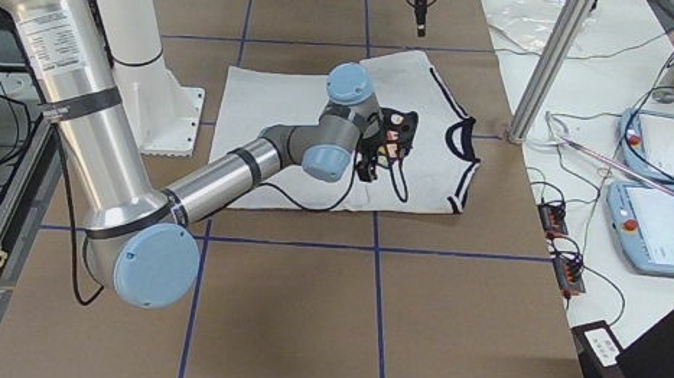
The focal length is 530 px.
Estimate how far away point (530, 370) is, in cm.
107.0
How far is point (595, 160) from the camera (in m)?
1.54
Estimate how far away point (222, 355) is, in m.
1.09
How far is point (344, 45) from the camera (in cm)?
170.0
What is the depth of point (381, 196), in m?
1.31
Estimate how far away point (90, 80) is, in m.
0.61
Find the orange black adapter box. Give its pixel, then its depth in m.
(552, 215), 1.384 m
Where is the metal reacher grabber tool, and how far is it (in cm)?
(557, 130), 162.1 cm
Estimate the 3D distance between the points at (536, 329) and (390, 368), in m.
0.33
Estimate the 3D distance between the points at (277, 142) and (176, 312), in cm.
42.6
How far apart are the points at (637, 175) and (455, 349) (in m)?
0.86
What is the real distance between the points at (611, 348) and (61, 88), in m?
1.16
